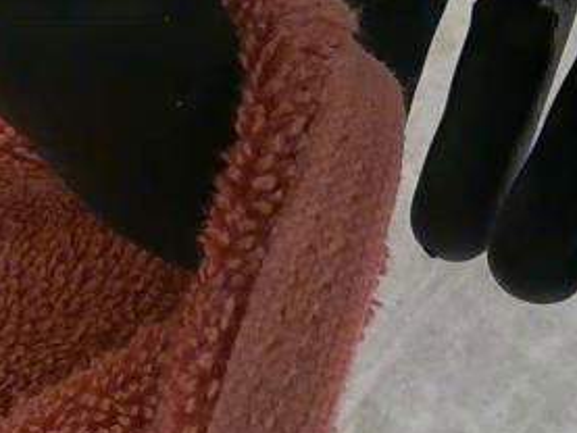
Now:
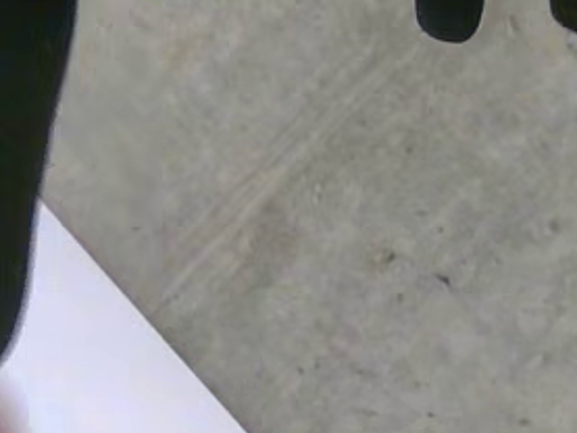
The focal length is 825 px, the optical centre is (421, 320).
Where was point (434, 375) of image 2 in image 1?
out of view
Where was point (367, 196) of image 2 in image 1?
[440, 390]
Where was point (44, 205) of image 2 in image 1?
hidden
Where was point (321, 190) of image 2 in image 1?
[405, 387]
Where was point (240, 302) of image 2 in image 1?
out of view
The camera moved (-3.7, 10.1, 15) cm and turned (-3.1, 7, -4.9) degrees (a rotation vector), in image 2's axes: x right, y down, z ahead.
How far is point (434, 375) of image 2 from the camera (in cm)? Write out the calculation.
Same point in image 1: out of view, so can't triangulate
Depth by eye ~ 53.4 cm
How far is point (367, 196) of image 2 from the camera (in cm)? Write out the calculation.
Same point in image 1: (440, 390)
Lens distortion: small
With the camera's turn undone = (440, 390) rotated by (3.1, -7, 4.9) degrees = (335, 342)
Disparity in y = 342 - 196 = 146 px
Pixels from centre = 342 - 320 = 22 px
Depth = (focal length * move down - pixels from centre * move ahead) / disparity = (825 * 10.1 - 22 * 15) / 146 = (8332.5 - 330) / 146 = 8002.5 / 146 = 54.8 cm
